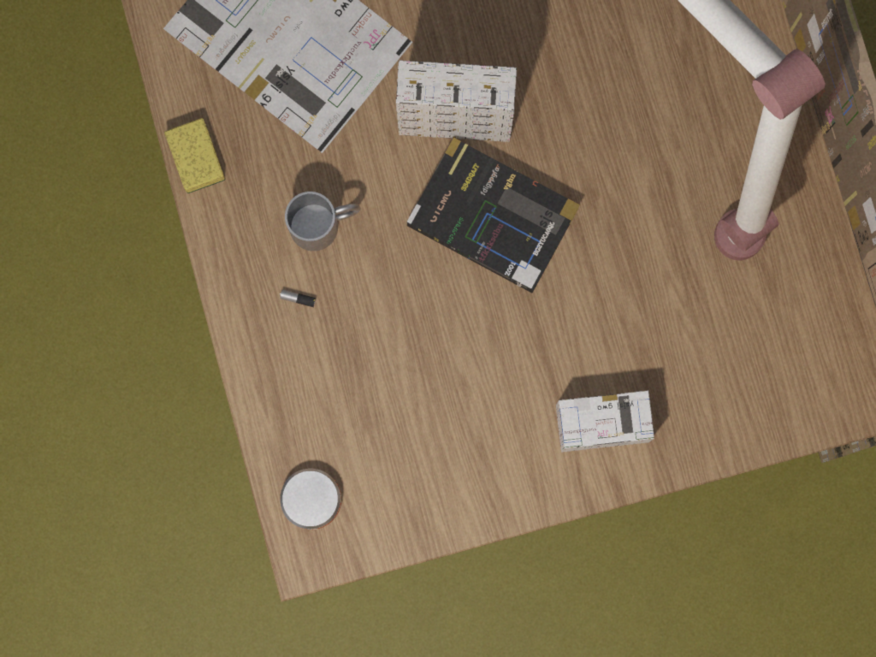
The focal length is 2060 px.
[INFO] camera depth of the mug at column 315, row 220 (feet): 9.7
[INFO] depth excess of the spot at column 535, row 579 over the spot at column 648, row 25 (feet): 2.0
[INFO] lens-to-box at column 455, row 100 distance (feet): 9.1
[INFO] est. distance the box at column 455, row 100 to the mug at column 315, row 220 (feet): 1.0
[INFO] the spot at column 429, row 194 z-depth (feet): 9.7
